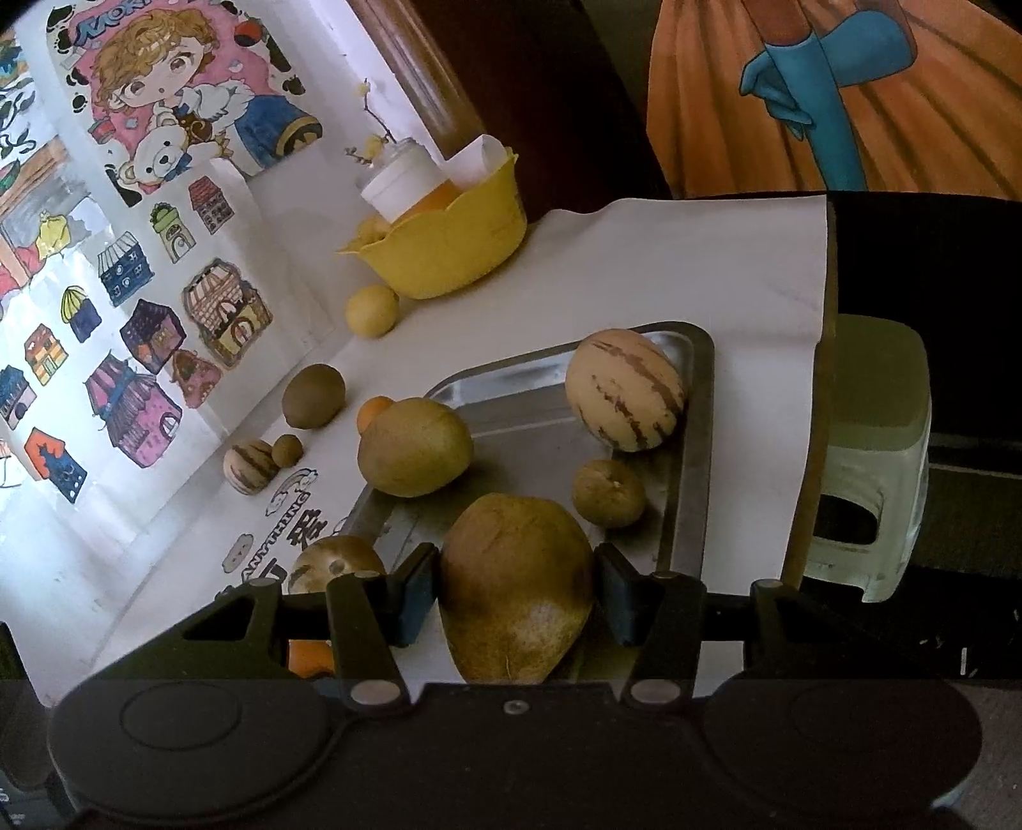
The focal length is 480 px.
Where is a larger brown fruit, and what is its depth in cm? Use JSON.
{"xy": [516, 560], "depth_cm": 11.7}
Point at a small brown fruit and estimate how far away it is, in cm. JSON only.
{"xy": [608, 494], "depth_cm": 18.2}
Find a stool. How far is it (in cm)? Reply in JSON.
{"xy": [874, 474], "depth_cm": 46.1}
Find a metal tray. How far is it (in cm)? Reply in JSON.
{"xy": [527, 433], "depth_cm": 27.3}
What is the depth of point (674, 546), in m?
0.161
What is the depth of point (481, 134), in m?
0.482
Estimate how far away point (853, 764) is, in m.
0.035
